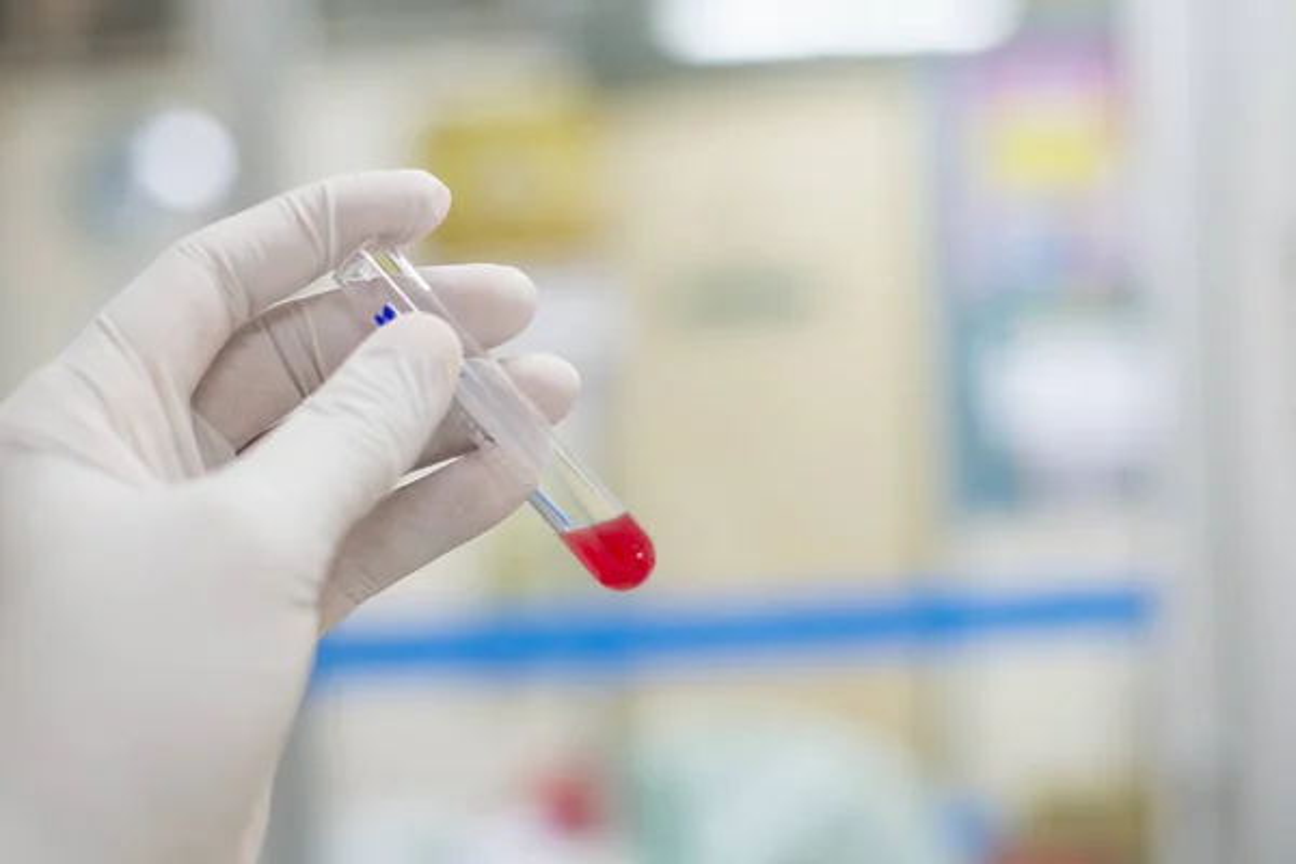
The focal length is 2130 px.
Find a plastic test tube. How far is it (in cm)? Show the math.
Pixel: (513, 430)
Opposite edges: (361, 253), (642, 582)
Span in pixels = sqrt((642 - 361)**2 + (582 - 253)**2) = 433 px
True span ~ 7.3 cm
Depth = focal length * true span / span in pixels = 2130 * 7.3 / 433 = 35.9 cm
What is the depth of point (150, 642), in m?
0.316
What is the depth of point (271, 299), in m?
0.364
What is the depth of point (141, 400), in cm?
34.6
